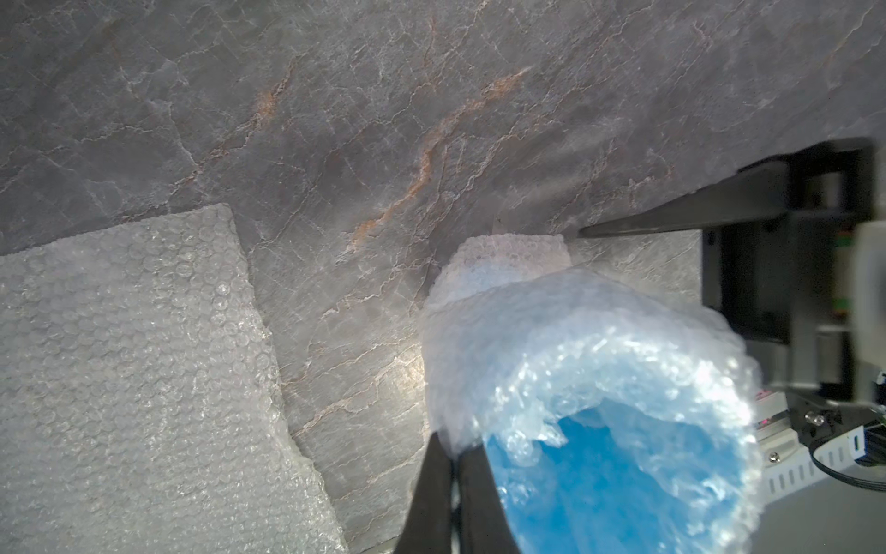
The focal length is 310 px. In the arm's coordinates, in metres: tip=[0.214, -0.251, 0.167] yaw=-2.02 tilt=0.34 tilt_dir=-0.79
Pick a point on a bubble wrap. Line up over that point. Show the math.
Bubble wrap: at (152, 458)
Spot straight below the gripper: (423, 311)
Gap right in the picture ≈ -0.216 m
Gap up in the picture ≈ -0.107 m
Picture right, in the arm's axes = (cos(yaw), sin(yaw)) = (cos(-2.02), sin(-2.02)) = (-0.434, -0.901)
Picture up, in the arm's axes = (-sin(yaw), cos(yaw)) = (0.901, -0.434)
Move = gap right × picture right + gap up × picture up = -0.216 × (-0.434, -0.901) + (-0.107) × (0.901, -0.434) = (-0.003, 0.241) m
New position = tip + move = (0.214, -0.251) + (-0.003, 0.241) = (0.211, -0.010) m
Length of the move = √((-0.003)² + 0.241²) = 0.241 m
Lined up already (within 0.02 m)? 0.241 ≥ 0.02, so no
